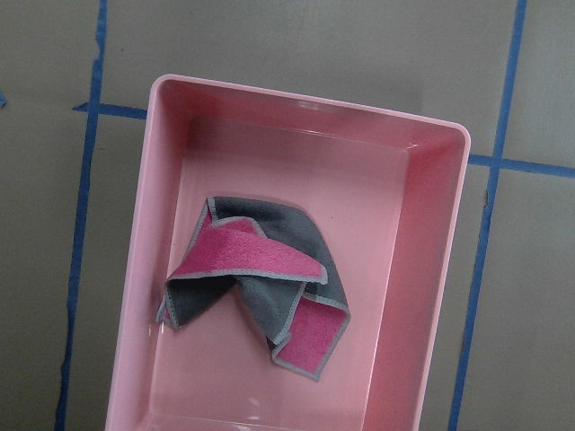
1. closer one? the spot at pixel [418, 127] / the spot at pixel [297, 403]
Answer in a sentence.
The spot at pixel [418, 127] is closest.
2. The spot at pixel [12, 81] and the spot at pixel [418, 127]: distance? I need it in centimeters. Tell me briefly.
Around 37.7 cm, point to point.
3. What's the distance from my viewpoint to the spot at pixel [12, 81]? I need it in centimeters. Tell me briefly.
Estimated at 39.4 cm.
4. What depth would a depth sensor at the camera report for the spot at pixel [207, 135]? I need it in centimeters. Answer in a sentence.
That's 40.6 cm.
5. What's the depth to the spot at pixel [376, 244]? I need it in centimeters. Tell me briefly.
Depth: 42.6 cm.
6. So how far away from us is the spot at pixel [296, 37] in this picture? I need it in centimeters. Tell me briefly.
About 40.8 cm.
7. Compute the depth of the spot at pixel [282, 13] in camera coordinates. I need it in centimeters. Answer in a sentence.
The depth is 40.6 cm.
